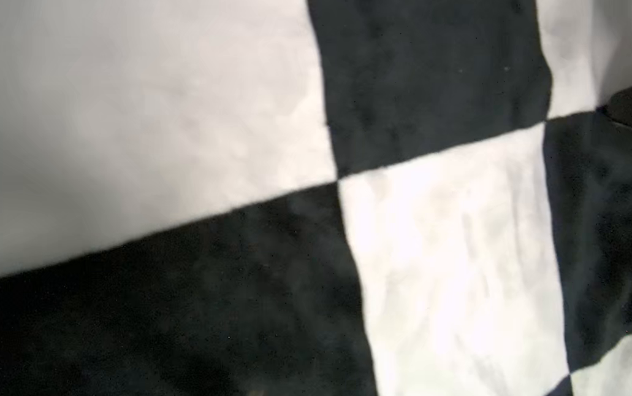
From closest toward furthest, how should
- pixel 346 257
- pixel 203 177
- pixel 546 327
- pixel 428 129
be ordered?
pixel 203 177 → pixel 346 257 → pixel 428 129 → pixel 546 327

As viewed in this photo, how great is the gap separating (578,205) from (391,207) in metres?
0.14

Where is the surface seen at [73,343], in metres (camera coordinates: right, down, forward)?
(-0.072, 0.040, 0.114)

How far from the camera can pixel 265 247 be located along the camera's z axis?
0.15 m

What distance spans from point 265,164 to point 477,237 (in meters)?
0.12

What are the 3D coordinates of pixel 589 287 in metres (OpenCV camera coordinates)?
(0.157, 0.049, 0.270)

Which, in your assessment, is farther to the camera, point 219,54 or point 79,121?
point 219,54

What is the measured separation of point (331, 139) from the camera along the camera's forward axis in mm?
162

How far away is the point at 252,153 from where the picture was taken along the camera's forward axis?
5.63 inches

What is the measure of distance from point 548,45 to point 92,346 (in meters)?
0.26

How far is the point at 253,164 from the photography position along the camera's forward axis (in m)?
0.14

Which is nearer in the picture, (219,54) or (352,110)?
(219,54)

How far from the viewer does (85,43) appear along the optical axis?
0.11 metres

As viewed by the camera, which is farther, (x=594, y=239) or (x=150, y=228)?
(x=594, y=239)

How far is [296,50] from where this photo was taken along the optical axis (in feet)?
0.50

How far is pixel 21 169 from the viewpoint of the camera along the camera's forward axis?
0.11 metres

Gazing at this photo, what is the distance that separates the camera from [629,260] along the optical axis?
28.6 cm

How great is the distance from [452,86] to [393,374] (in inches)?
4.79

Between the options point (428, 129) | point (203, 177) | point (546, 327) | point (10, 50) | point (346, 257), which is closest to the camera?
point (10, 50)

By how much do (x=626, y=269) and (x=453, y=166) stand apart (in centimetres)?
16.2

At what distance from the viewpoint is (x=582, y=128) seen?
0.26 meters

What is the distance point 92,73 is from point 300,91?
7.2cm

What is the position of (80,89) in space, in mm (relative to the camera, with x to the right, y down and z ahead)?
(-70, -30, 111)
